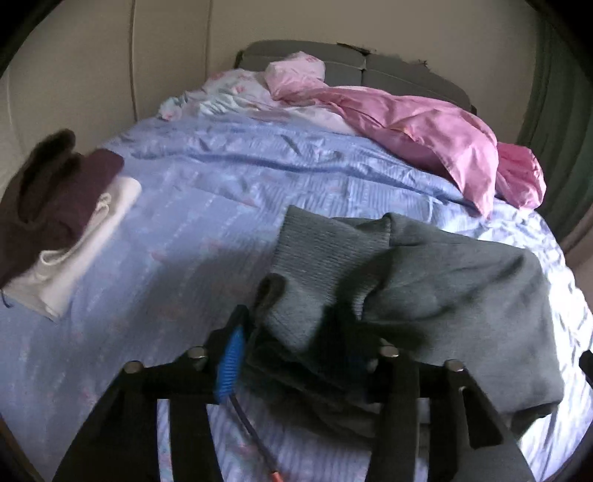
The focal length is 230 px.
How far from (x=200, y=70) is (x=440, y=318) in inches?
88.70

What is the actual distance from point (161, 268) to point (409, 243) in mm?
230

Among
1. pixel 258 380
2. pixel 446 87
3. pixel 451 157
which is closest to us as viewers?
pixel 258 380

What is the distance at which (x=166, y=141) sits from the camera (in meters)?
0.393

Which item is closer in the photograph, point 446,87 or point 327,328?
point 327,328

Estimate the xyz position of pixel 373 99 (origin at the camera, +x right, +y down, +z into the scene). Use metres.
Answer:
(0.195, -0.373, 0.445)

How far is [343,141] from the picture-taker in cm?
42.0

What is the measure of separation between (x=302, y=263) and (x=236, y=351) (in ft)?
0.173

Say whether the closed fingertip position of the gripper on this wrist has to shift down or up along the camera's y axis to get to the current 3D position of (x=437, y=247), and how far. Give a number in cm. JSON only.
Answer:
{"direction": "up", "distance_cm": 3.8}

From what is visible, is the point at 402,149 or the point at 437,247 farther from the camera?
the point at 402,149

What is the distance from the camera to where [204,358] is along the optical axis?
6.9 cm

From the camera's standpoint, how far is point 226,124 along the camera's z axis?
1.499 feet

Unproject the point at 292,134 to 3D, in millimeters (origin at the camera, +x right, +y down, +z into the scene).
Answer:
(-2, -237, 417)

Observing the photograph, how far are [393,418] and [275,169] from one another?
1.218 ft

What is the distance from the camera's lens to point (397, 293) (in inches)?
4.10

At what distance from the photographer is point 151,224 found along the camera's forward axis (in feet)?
0.836

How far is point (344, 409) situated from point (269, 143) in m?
0.414

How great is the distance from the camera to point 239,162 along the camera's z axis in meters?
0.362

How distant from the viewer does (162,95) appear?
3.787 ft

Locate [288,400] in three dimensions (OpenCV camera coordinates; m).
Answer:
(-0.004, 0.115, 0.150)

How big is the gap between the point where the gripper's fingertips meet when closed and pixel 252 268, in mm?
108

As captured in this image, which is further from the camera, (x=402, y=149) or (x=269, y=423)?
(x=402, y=149)

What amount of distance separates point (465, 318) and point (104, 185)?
415 millimetres

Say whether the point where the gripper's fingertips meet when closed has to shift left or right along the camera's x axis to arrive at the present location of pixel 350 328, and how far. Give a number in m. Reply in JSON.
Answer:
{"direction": "right", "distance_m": 0.024}

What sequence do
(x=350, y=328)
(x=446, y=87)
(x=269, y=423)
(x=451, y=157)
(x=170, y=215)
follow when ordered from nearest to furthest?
1. (x=350, y=328)
2. (x=269, y=423)
3. (x=170, y=215)
4. (x=451, y=157)
5. (x=446, y=87)

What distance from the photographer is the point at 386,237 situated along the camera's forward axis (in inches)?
4.54

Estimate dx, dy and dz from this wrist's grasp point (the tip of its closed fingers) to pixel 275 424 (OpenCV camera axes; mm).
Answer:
(-13, 95, 6)
